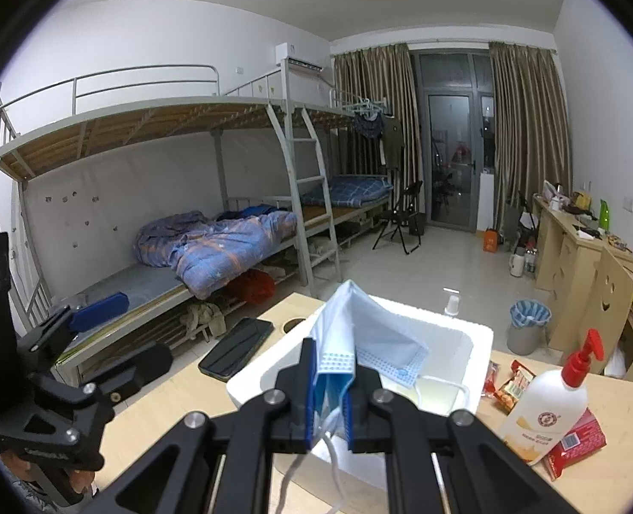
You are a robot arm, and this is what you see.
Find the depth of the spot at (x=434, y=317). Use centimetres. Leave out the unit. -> 23.3
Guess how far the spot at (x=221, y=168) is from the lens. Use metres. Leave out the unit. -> 2.405
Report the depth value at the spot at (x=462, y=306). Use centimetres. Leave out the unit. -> 172.9
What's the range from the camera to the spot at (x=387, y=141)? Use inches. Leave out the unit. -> 117.8
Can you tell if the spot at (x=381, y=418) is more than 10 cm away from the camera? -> No.
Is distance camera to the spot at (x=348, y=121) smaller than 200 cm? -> No.
